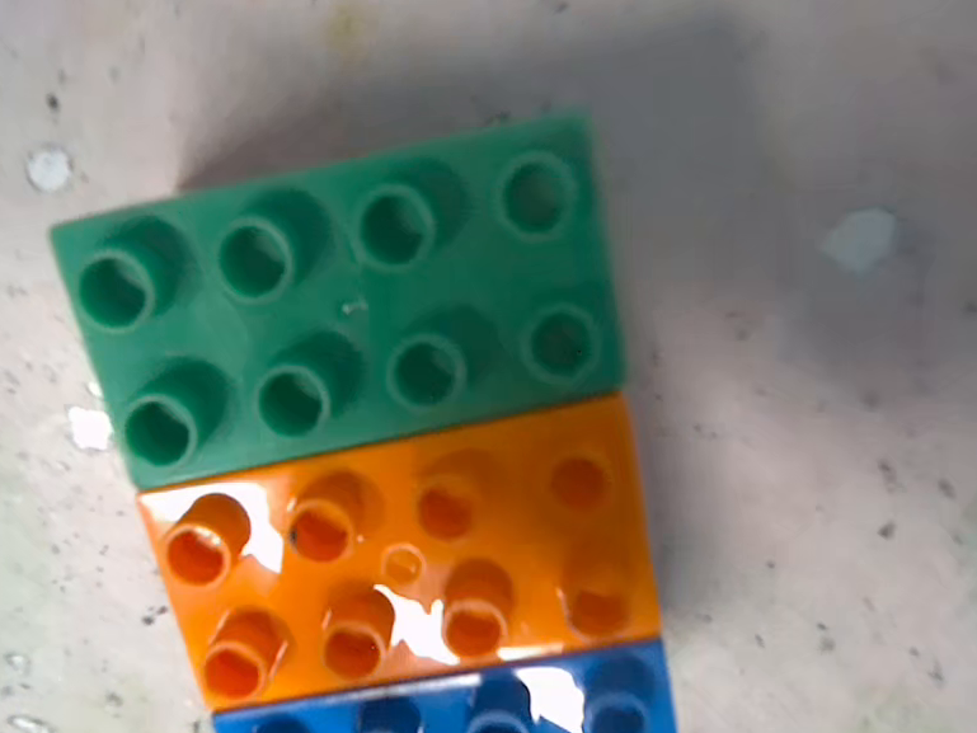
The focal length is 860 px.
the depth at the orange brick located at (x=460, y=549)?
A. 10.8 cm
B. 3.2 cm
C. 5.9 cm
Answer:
A. 10.8 cm
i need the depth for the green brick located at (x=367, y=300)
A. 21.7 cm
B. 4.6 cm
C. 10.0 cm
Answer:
C. 10.0 cm
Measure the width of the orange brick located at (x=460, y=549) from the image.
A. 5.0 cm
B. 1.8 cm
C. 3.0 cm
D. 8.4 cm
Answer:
C. 3.0 cm
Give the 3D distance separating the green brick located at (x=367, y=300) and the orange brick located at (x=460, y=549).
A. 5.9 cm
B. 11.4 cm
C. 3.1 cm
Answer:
C. 3.1 cm
